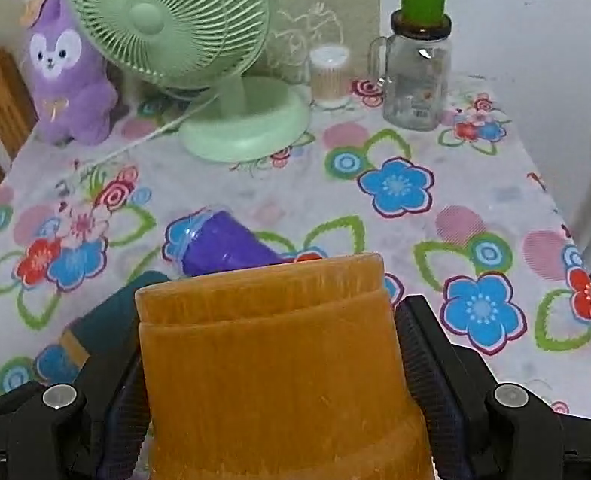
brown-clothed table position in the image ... can't see any brown-clothed table
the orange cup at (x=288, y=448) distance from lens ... 0.07 metres
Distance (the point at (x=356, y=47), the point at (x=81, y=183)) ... 0.43 metres
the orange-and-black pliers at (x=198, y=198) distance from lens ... not found
